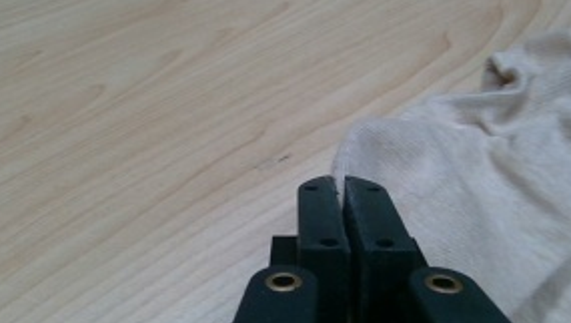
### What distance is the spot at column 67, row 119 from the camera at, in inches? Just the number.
9.4

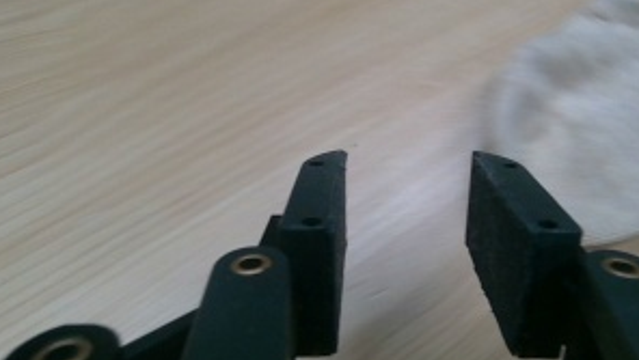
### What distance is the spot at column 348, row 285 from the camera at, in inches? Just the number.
5.4

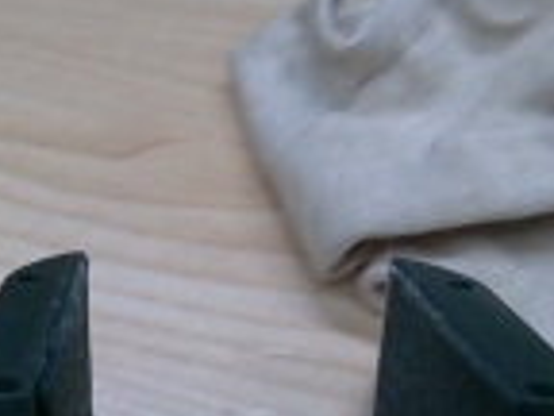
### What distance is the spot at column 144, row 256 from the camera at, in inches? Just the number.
7.4

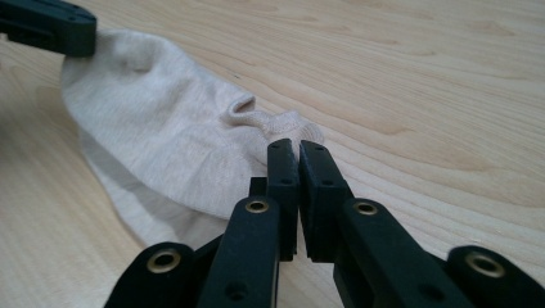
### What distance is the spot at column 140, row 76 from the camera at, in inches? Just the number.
6.9

